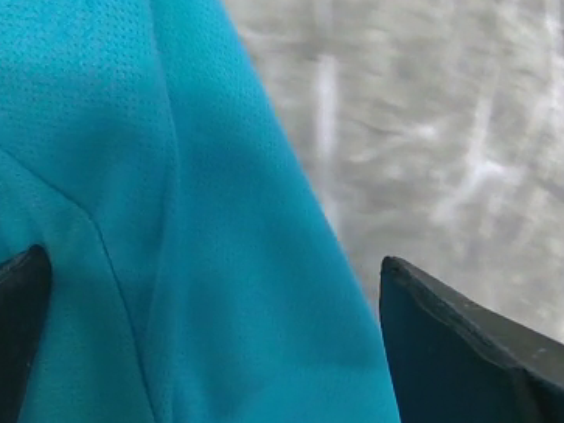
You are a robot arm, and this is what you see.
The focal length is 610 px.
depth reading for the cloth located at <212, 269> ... 0.169 meters
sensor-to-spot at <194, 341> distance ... 0.168 meters
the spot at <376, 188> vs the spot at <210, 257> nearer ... the spot at <210, 257>
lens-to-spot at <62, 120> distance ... 0.144 meters
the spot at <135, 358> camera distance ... 0.159 meters
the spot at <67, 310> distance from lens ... 0.151 meters
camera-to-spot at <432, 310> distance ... 0.112 meters
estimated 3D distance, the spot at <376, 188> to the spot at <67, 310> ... 0.100 meters
